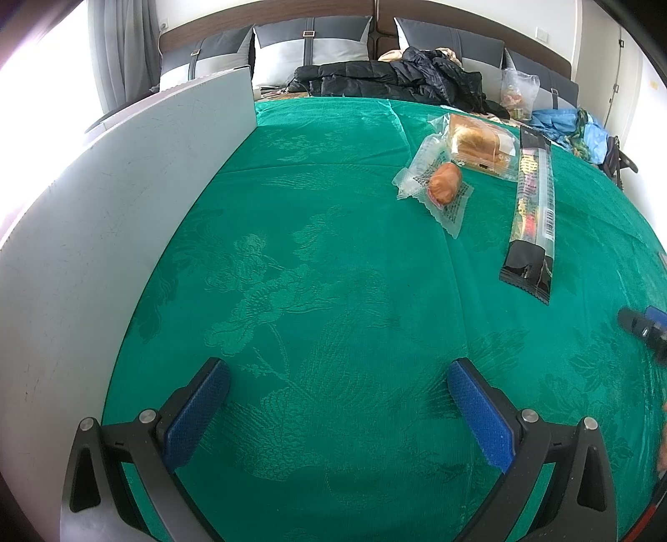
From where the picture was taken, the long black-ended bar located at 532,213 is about 5.9 inches away.
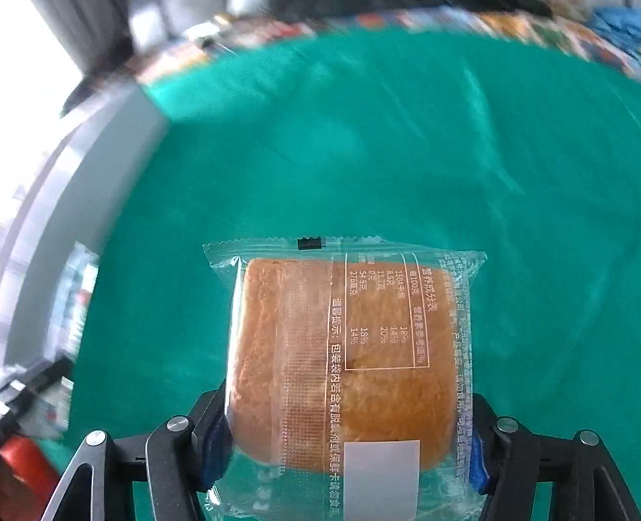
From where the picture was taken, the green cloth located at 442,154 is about 9.0 inches away.
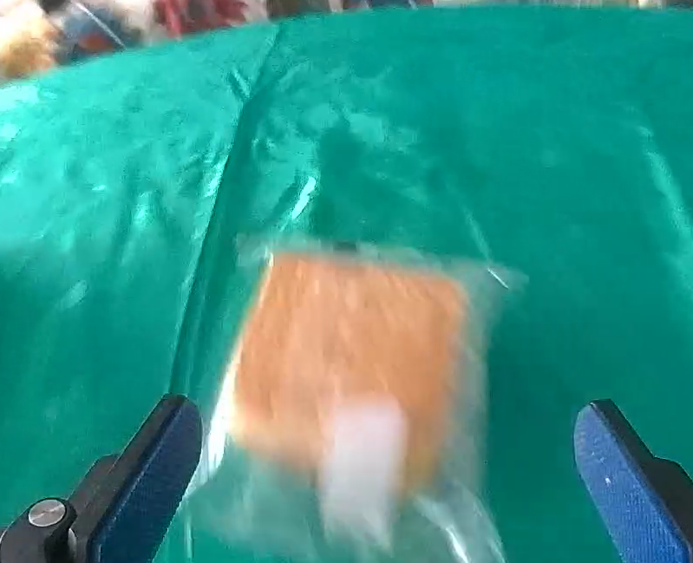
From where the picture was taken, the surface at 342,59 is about 12.8 inches away.
